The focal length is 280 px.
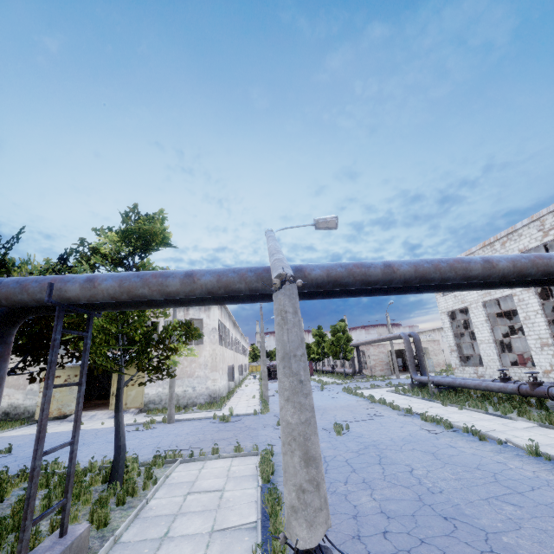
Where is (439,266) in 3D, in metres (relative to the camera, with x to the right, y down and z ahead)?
(3.43, -0.23, 5.85)

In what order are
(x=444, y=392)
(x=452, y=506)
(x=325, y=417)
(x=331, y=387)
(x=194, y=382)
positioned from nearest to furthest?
1. (x=452, y=506)
2. (x=325, y=417)
3. (x=444, y=392)
4. (x=194, y=382)
5. (x=331, y=387)

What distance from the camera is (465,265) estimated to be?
5891mm

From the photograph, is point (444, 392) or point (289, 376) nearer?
point (289, 376)

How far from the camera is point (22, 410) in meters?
23.6

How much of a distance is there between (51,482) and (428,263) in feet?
45.0

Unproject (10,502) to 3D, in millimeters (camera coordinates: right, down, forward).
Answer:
(-7898, 6691, 8219)

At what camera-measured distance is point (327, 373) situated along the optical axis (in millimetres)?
57375

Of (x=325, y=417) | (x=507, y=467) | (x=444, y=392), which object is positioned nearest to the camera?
(x=507, y=467)

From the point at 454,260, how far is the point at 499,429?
10667 mm

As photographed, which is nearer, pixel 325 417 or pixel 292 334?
pixel 292 334

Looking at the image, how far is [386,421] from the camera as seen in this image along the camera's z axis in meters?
14.8

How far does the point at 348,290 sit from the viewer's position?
21.7 feet

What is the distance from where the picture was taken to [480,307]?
22.9 metres

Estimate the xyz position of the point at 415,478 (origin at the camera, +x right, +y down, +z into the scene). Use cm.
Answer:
(395, 572, 787)

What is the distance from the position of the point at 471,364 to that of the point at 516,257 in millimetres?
25971

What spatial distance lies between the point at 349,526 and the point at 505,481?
4725 millimetres

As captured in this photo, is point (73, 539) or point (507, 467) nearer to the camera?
point (73, 539)

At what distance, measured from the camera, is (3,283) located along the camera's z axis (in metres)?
5.23

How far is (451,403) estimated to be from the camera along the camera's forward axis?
17.8 meters

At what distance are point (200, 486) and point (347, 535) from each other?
15.4 feet

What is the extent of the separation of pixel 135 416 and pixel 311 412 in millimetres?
24115

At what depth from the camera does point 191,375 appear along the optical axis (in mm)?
25234
